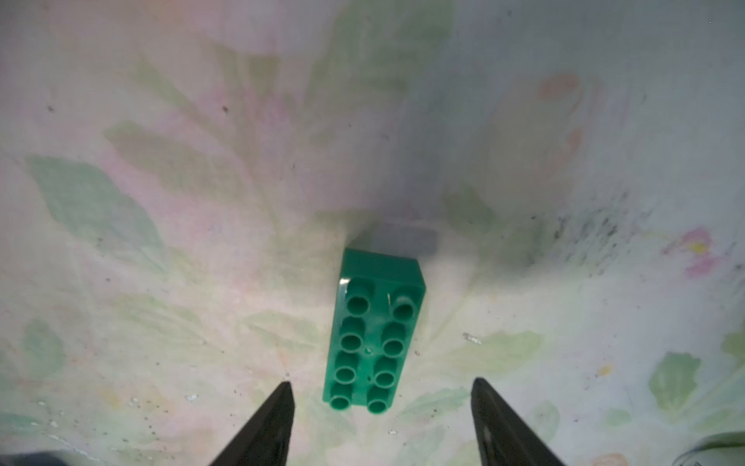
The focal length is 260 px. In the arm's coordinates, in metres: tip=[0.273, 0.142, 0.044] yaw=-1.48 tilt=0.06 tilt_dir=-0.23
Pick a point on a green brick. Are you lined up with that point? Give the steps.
Green brick: at (377, 334)
Spot straight below the gripper: (377, 373)
Offset right in the picture ≈ -0.001 m
Offset up in the picture ≈ 0.015 m
Picture right, in the arm's axes = (cos(yaw), sin(yaw)) = (cos(-1.48), sin(-1.48)) = (0.091, -0.996)
Picture up, in the arm's axes = (-sin(yaw), cos(yaw)) = (0.996, 0.091)
Move = offset right * picture right + offset up * picture up = -0.001 * (0.091, -0.996) + 0.015 * (0.996, 0.091) = (0.015, 0.002) m
New position = tip + move = (0.273, 0.142) + (0.015, 0.002) = (0.288, 0.144) m
Length of the move = sqrt(0.015^2 + 0.002^2) = 0.015 m
Lined up (within 0.02 m)? 0.015 < 0.02, so yes
